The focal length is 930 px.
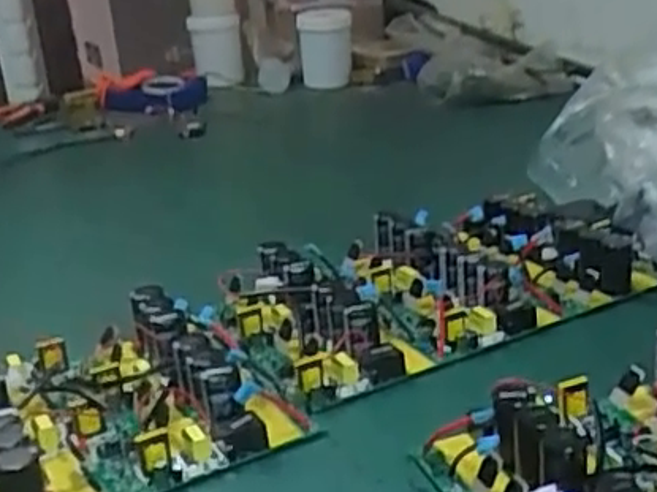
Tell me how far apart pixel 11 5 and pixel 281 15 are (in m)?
0.601

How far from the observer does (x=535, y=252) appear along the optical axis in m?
0.959

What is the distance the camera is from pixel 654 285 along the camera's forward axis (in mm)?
916

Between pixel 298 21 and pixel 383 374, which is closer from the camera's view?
pixel 383 374

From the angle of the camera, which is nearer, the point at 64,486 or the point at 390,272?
the point at 64,486

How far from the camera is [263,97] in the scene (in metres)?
2.089

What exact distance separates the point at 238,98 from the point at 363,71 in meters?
0.293

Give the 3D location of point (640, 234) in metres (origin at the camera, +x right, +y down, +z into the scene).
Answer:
(0.337, -0.012, 0.983)

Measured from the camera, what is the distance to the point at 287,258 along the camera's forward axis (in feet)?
3.035

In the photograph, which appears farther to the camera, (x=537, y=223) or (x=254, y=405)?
(x=537, y=223)

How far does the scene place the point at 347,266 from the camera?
0.953 m

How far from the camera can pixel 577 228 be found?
931mm

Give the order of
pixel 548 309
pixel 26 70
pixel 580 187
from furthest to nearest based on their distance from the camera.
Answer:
pixel 26 70 → pixel 580 187 → pixel 548 309

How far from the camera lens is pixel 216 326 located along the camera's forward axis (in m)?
0.836

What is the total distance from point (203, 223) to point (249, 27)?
65.8cm

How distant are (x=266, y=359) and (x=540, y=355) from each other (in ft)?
0.812

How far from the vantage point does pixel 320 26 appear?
6.684ft

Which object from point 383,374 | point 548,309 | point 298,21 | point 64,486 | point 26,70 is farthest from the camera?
point 26,70

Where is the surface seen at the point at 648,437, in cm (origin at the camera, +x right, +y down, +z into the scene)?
(22.5, 13.5, 64.0)

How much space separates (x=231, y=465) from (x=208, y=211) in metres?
1.082

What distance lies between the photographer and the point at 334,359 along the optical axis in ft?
2.510

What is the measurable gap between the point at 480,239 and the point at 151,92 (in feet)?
3.547

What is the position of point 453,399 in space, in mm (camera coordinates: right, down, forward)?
(101, 124, 743)
